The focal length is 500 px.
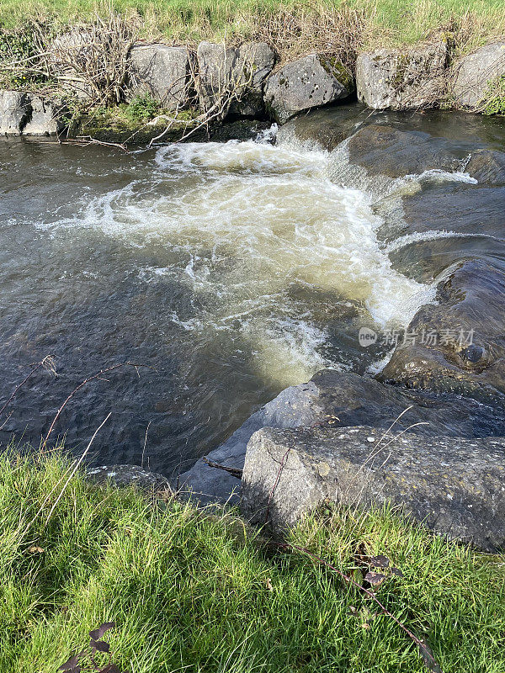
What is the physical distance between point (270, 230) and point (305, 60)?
6.27 metres

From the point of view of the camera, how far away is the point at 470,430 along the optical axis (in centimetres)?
382

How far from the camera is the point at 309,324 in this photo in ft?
19.9

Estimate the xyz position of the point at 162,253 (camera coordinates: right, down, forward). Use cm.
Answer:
(-133, -123, 745)

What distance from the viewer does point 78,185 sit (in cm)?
968

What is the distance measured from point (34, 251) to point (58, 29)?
8167 mm

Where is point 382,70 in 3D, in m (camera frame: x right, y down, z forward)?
(2.95, -6.04, 11.43)

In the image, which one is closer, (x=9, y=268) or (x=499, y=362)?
(x=499, y=362)

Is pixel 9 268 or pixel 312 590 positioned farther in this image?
pixel 9 268

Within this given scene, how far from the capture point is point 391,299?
6.43 meters

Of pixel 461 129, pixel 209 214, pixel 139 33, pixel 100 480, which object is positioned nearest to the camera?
pixel 100 480

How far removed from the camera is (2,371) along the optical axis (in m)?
5.35

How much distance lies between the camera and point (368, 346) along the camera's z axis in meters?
5.73

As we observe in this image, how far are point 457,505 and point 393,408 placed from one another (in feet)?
4.44

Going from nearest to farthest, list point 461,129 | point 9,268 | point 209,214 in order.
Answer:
point 9,268, point 209,214, point 461,129

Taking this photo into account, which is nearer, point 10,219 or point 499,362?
point 499,362

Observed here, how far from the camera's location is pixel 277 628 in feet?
7.03

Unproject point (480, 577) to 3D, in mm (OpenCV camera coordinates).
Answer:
(1048, 1110, 2318)

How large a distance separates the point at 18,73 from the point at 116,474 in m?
12.3

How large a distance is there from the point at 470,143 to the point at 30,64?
10332mm

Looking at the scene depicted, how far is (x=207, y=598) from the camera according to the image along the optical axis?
225 cm

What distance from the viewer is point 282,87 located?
12031 mm

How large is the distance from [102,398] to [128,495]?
2.32 m
